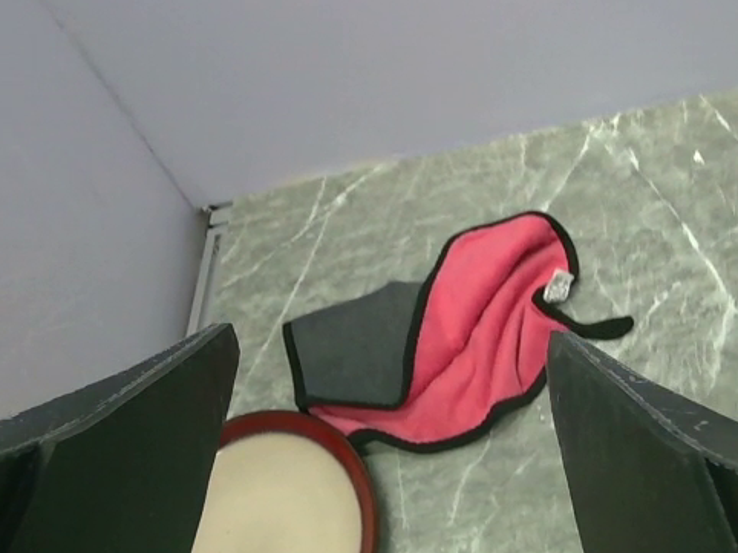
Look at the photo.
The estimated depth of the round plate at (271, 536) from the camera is 18.2 inches.
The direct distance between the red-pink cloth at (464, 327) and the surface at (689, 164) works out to 11.0 inches.
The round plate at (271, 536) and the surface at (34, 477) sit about 16.7 inches from each other.
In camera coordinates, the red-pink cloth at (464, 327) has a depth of 19.9 inches.
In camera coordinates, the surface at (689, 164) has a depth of 21.8 inches.
